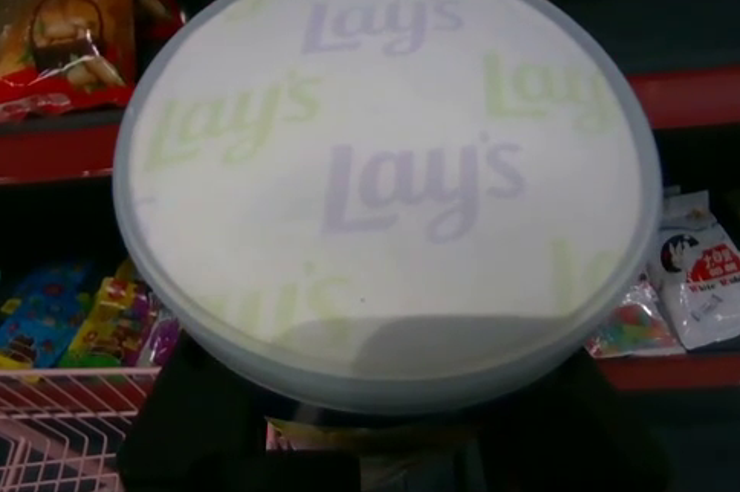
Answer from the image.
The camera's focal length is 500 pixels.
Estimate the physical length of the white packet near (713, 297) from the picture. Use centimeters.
Approximately 21.1cm.

